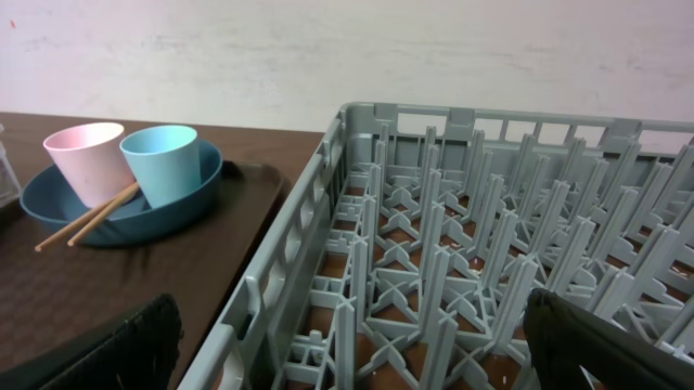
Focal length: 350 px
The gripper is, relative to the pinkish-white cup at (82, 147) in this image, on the right.
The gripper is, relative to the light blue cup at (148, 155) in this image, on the right.
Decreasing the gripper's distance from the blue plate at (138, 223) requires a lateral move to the left.
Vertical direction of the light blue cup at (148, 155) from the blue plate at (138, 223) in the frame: up
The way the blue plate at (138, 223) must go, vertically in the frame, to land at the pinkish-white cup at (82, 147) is up.
